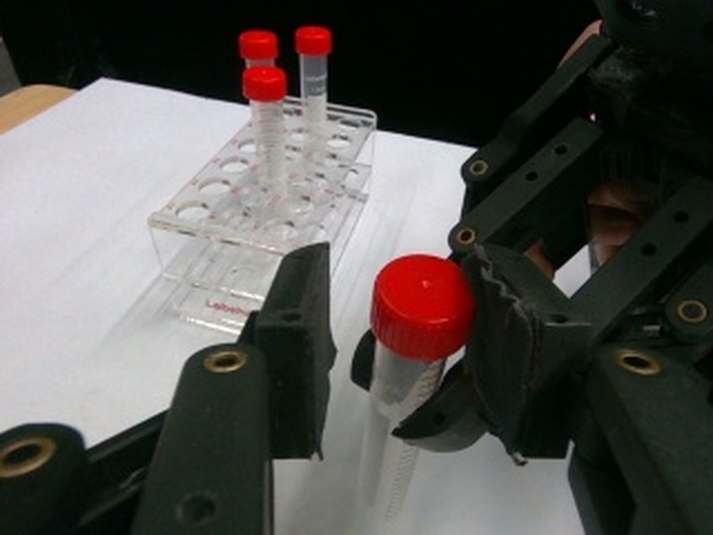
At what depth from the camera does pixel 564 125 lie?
0.460 ft

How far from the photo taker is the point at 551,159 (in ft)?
0.43

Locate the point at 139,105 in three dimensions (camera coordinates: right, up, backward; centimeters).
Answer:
(-21.4, 15.9, -47.5)

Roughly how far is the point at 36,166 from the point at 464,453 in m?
0.39

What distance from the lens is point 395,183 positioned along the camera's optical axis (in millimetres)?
401

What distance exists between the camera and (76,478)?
57mm

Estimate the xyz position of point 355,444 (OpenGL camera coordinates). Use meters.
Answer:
(0.000, -0.086, -0.234)

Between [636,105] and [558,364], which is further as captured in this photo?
[636,105]

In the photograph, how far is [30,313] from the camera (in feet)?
0.92

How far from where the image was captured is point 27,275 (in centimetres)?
30.3

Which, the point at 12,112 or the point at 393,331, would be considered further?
the point at 12,112

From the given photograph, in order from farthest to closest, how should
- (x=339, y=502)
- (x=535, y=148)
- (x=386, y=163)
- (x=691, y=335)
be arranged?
(x=386, y=163), (x=339, y=502), (x=535, y=148), (x=691, y=335)

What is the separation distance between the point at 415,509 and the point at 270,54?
0.25 m

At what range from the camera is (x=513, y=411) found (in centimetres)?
7.6

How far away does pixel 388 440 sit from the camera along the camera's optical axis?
0.412 ft

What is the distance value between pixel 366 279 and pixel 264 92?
0.442 ft

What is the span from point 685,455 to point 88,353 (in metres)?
0.28

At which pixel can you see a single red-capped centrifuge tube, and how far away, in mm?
(408, 357), 97 mm
